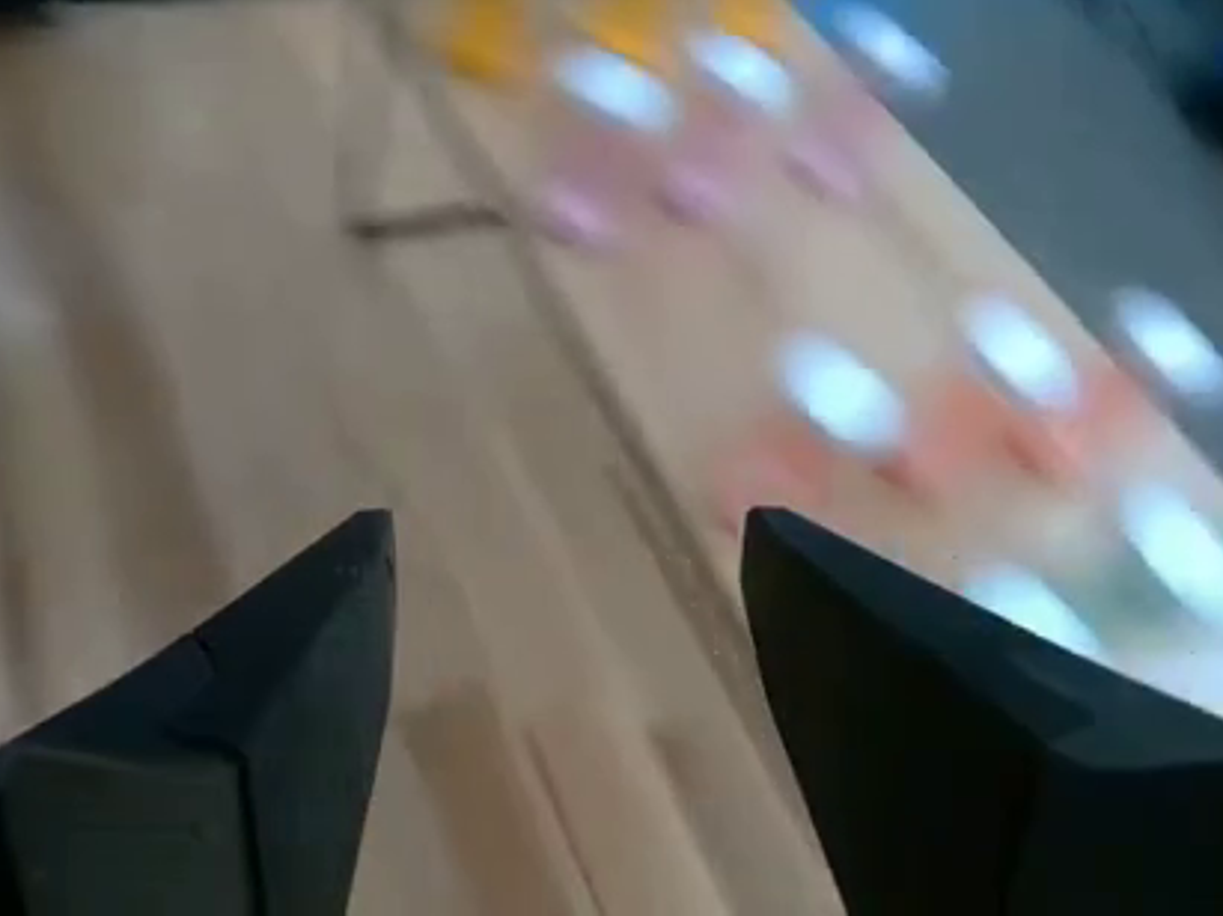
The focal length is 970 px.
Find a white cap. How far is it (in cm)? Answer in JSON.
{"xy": [837, 391], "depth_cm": 32.0}
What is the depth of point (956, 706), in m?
0.066
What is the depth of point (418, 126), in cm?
58.3
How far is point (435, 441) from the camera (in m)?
0.455
